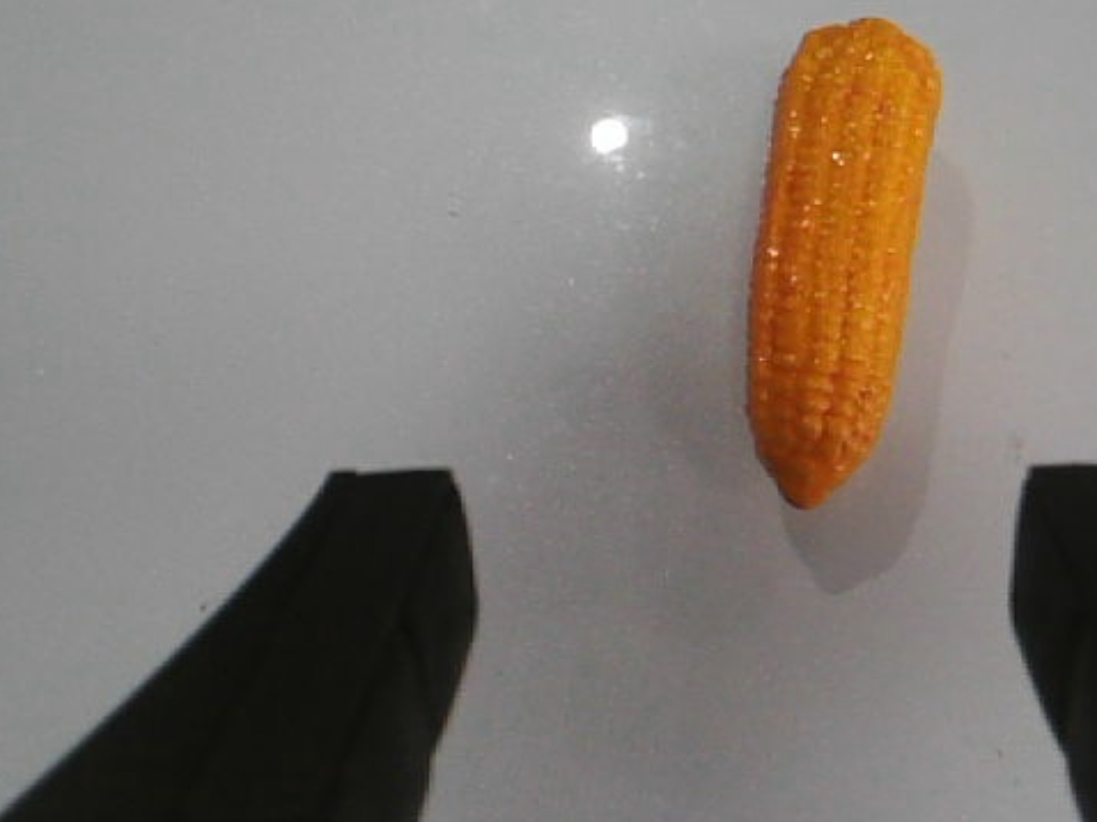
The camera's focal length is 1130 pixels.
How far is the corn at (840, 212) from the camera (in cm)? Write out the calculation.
Actual size: about 13.5 cm
Opposite edges: (794, 505), (872, 20)
Size in the image = sqrt((872 - 794)^2 + (505 - 20)^2) = 491 px
Depth = focal length * actual size / size in the image = 1130 * 13.5 / 491 = 31.1 cm
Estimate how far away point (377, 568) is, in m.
0.093
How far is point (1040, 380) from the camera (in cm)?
31.3
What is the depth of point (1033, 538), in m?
0.106
